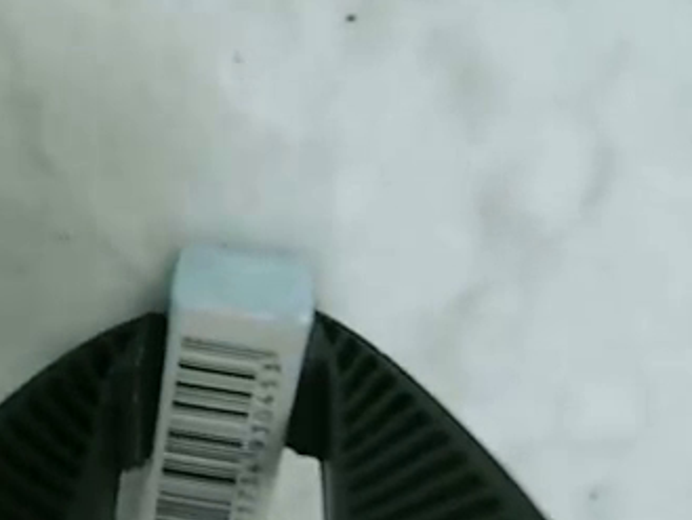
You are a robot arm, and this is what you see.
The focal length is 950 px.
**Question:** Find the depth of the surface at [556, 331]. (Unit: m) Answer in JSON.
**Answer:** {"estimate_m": 0.16}

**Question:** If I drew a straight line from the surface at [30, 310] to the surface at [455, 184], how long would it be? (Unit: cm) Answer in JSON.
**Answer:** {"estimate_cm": 7}

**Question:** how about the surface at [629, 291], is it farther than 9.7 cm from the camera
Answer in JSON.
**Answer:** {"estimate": true}

